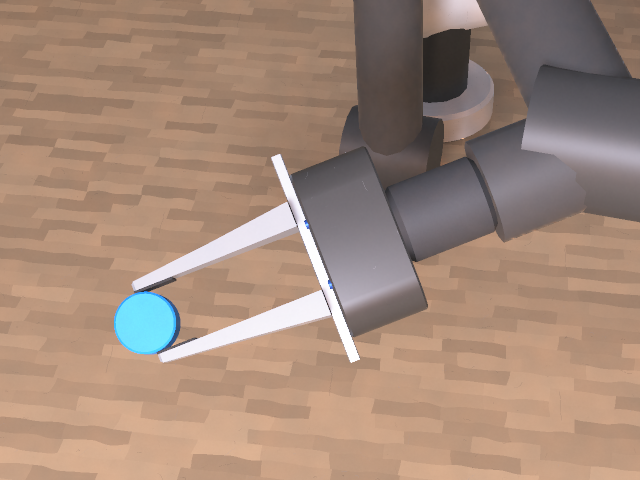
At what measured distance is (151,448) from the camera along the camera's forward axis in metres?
1.199

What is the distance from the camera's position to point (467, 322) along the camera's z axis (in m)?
1.317

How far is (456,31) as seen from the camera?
1.486 metres

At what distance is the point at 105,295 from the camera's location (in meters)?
1.348

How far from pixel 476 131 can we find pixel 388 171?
9.75 inches

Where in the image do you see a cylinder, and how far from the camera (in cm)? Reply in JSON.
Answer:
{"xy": [147, 323], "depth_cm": 77.8}

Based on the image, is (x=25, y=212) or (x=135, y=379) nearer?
(x=135, y=379)

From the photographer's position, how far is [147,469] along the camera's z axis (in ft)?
3.874

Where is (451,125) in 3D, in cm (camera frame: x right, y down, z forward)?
(13.6, -11.8, 151.8)

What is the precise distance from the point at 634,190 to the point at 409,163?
22.29 inches

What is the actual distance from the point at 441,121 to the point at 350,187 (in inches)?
23.10

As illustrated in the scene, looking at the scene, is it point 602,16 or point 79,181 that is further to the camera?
point 602,16

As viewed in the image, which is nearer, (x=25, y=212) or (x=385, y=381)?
(x=385, y=381)

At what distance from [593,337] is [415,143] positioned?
9.18 inches

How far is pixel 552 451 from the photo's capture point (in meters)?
1.194

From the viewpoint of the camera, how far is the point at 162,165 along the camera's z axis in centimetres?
150.6

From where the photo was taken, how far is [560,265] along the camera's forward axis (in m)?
1.379

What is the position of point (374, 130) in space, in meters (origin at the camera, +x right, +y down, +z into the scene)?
(0.048, -0.097, 1.301)
